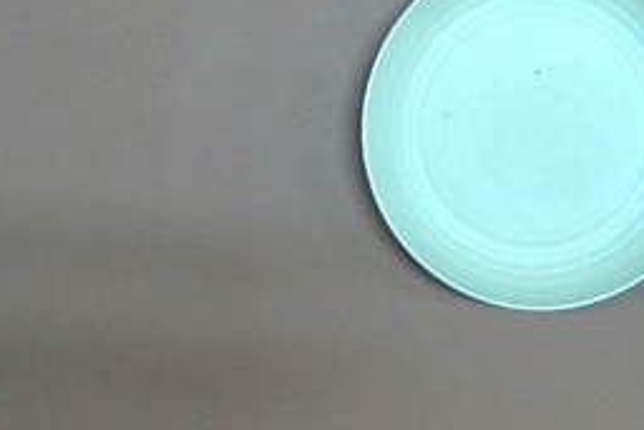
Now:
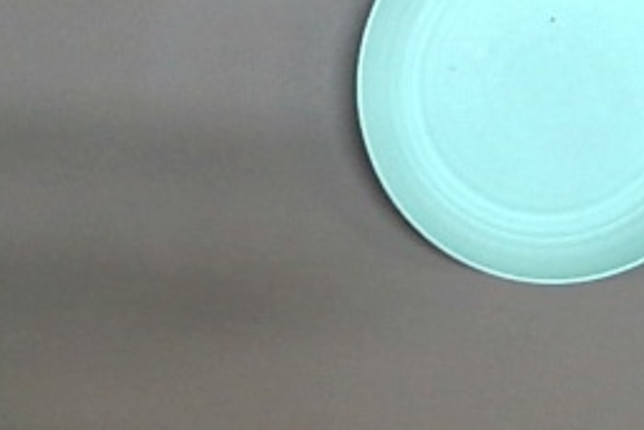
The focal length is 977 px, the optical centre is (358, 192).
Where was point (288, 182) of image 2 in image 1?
[297, 217]
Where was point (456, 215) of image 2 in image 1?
[451, 247]
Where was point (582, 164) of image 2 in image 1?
[565, 202]
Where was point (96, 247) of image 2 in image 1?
[120, 276]
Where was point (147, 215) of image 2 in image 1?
[167, 246]
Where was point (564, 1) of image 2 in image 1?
[548, 55]
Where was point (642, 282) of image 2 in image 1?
[622, 312]
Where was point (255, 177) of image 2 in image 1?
[267, 212]
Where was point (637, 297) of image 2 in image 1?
[618, 326]
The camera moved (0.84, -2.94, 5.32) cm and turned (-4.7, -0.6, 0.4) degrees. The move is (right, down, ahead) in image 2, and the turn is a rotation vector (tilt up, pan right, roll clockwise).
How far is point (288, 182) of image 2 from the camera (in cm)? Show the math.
In image 1: (297, 217)
Lens distortion: small
Without the rotation = (297, 217) rotated by (4.7, 0.6, -0.4) degrees = (307, 137)
Shift in y = 137 - 182 = -45 px
Pixels from centre = 137 - 192 = -55 px
Depth = (focal length * move down - pixels from centre * move ahead) / shift = (977 * (-2.94) - (-55) * 5.32) / (-45) = (-2872.38 - (-292.6)) / (-45) = -2579.78 / (-45) = 57.3 cm
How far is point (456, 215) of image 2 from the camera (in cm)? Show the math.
In image 1: (451, 247)
Lens distortion: small
Without the rotation = (451, 247) rotated by (4.7, 0.6, -0.4) degrees = (461, 166)
Shift in y = 166 - 215 = -49 px
Pixels from centre = 166 - 192 = -26 px
Depth = (focal length * move down - pixels from centre * move ahead) / shift = (977 * (-2.94) - (-26) * 5.32) / (-49) = (-2872.38 - (-138.32)) / (-49) = -2734.06 / (-49) = 55.8 cm
